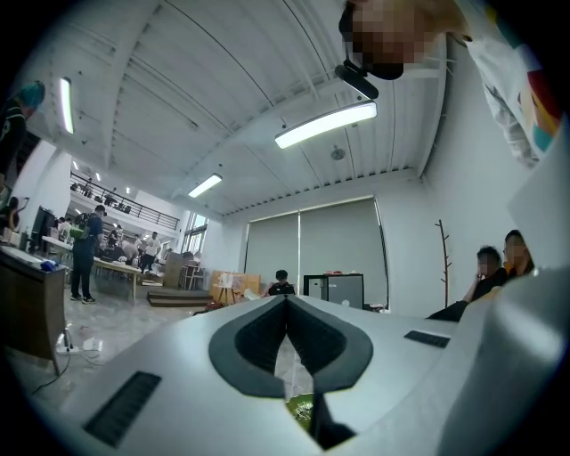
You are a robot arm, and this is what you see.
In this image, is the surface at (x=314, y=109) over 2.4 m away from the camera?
no

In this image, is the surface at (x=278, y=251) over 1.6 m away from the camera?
yes

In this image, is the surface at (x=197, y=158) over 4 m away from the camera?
no

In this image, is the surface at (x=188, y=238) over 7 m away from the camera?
no

